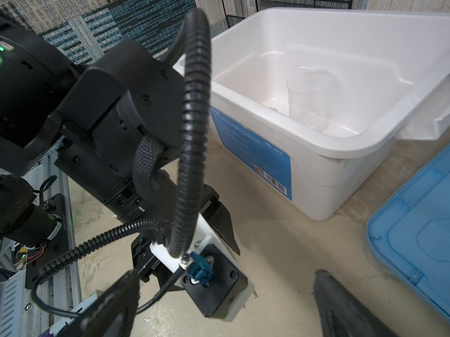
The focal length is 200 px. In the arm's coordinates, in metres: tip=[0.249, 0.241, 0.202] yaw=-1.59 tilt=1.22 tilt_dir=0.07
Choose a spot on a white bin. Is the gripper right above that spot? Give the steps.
White bin: at (344, 151)
Where the gripper would land: (262, 331)
Gap right in the image ≈ 0.087 m
Gap up in the image ≈ 0.081 m
Image right, in the arm's axes = (cos(yaw), sin(yaw)) = (cos(-1.59), sin(-1.59)) = (-0.019, -1.000)
Image up, in the arm's axes = (-sin(yaw), cos(yaw)) = (1.000, -0.019)
Move = gap right × image right + gap up × image up = 0.087 × (-0.019, -1.000) + 0.081 × (1.000, -0.019) = (0.079, -0.089) m
Target = tip + move = (0.249, 0.241) + (0.079, -0.089) = (0.328, 0.152) m
Length of the move = √(0.079² + (-0.089)²) = 0.119 m
Lined up (within 0.02 m)? 0.119 ≥ 0.02, so no
